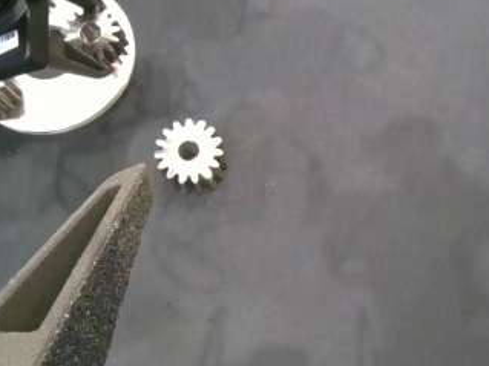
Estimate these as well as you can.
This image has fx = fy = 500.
The span of the gear at (189, 156) from edge to edge is 1.9 in.
Relative to the camera, the gear at (189, 156) sits at a depth of 15.2 in.
The distance between the lens and the white disc at (66, 100) is 15.4 in.
